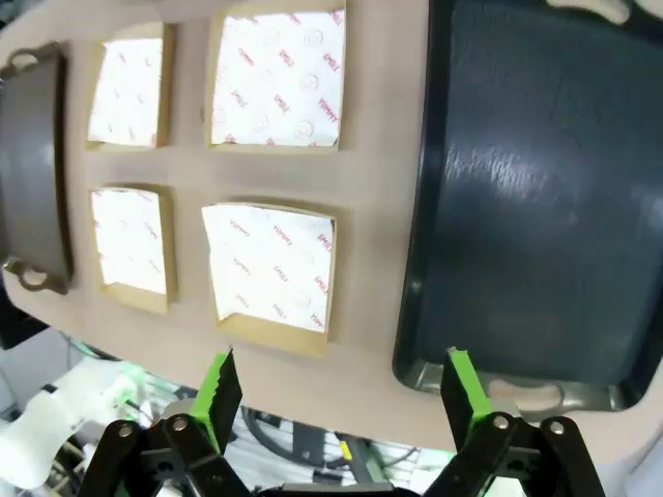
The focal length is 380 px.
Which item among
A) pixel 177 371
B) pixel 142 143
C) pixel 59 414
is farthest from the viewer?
pixel 59 414

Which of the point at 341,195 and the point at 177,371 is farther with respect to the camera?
the point at 177,371

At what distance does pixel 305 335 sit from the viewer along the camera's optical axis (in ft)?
1.291

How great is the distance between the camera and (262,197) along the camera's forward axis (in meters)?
0.366

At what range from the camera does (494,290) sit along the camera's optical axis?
12.75 inches

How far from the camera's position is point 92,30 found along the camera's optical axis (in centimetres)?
36.5

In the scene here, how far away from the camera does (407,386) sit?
1.150ft

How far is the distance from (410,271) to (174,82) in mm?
317

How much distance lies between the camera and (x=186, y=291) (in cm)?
42.9

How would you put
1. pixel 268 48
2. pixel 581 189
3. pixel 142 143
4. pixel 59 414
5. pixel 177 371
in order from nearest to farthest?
pixel 581 189 → pixel 268 48 → pixel 142 143 → pixel 177 371 → pixel 59 414

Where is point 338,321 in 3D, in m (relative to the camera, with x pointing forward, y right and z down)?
(0.384, 0.006, 0.066)

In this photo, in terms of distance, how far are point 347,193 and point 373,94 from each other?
0.305 feet

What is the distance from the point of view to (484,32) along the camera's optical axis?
262mm

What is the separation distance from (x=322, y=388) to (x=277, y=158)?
25.8 centimetres

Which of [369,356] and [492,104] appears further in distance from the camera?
[369,356]

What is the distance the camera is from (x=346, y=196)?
0.342 m

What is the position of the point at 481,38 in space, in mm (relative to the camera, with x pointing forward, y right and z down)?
(264, 126, -185)

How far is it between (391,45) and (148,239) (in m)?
0.349

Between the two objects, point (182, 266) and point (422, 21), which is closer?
point (422, 21)

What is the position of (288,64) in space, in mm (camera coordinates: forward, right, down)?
(318, -41, -180)

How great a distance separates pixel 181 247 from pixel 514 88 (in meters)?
0.381

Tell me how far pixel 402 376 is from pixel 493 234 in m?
0.160

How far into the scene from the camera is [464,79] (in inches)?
10.98
